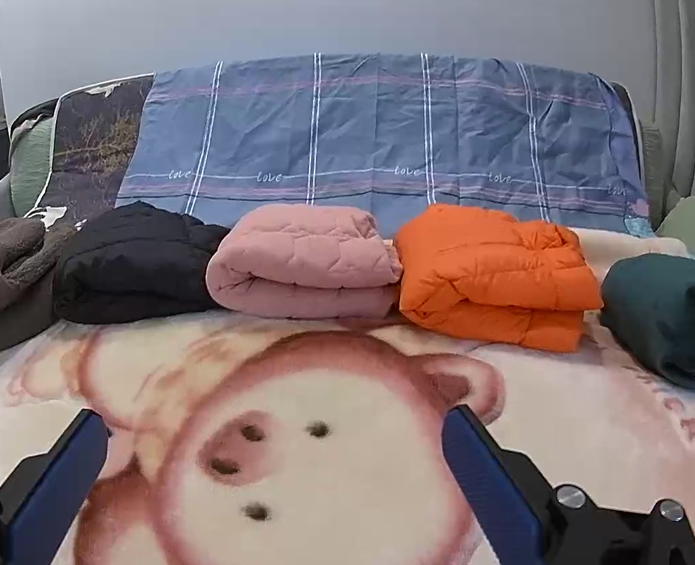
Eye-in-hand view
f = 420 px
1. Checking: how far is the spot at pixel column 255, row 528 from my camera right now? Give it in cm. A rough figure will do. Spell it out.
twenty-three centimetres
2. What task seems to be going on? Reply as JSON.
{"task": "handling or arranging folded clothes"}
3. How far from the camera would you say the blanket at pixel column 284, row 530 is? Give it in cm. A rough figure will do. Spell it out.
twenty-three centimetres
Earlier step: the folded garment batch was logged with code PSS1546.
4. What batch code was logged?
PSS1546
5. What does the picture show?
A row of folded padded and soft fabric items lies on a blanket with a cartoon pig face, with two gripper fingers in the foreground and a blue checked cloth behind.
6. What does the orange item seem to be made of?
It seems to be made of smooth, quilted, padded fabric.
